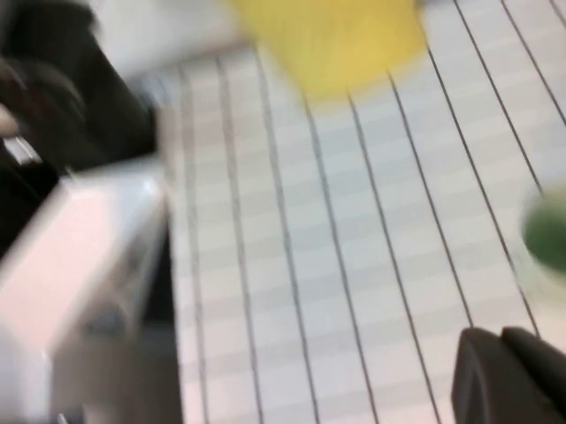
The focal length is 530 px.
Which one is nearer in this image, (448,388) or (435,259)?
(448,388)

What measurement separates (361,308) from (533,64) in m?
0.257

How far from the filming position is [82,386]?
442 mm

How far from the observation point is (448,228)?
1.369 ft

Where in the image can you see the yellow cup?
[327,39]

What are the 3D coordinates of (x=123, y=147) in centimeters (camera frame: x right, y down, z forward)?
(-14.8, -7.1, 50.6)

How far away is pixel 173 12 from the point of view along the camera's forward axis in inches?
23.62

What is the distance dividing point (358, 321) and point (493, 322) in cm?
9.3

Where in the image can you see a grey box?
(80, 265)

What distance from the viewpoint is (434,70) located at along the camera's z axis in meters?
0.484

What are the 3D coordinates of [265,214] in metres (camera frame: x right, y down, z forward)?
(-0.014, -0.008, 0.464)

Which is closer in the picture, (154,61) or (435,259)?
(435,259)

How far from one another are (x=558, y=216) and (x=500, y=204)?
0.132 ft

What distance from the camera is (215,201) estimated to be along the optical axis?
485 mm

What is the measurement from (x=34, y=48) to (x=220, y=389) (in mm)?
288

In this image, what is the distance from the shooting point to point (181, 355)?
0.422 metres

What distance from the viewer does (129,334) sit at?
45.4 cm

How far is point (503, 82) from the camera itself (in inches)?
18.06

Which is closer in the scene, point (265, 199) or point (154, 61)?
point (265, 199)
